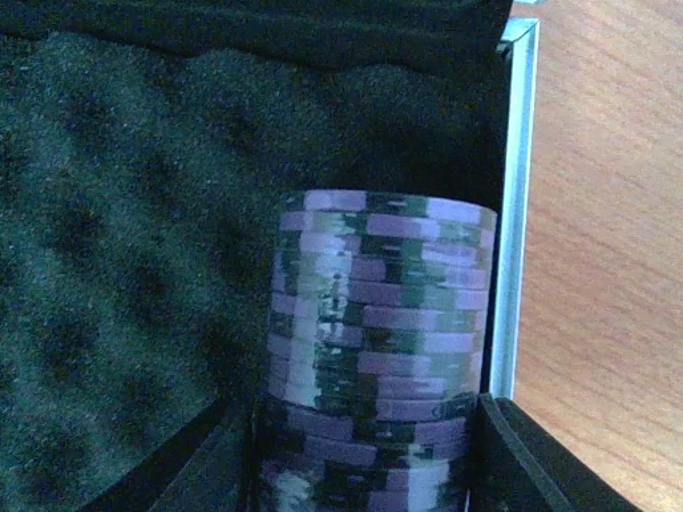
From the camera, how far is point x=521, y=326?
13.1 cm
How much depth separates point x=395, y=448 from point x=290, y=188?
3.3 cm
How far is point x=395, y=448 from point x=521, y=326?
6.4 cm
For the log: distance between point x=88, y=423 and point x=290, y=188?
6.6 cm
